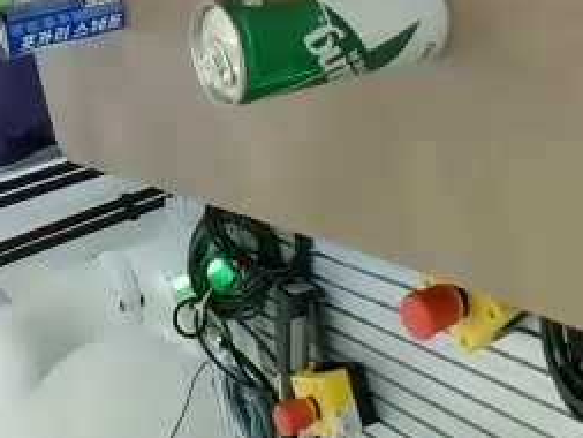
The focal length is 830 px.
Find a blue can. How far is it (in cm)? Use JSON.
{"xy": [65, 21], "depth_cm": 82.0}
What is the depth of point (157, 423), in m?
1.905
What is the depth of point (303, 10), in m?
0.380
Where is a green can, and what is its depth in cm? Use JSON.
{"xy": [321, 38], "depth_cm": 38.4}
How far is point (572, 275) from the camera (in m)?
0.398
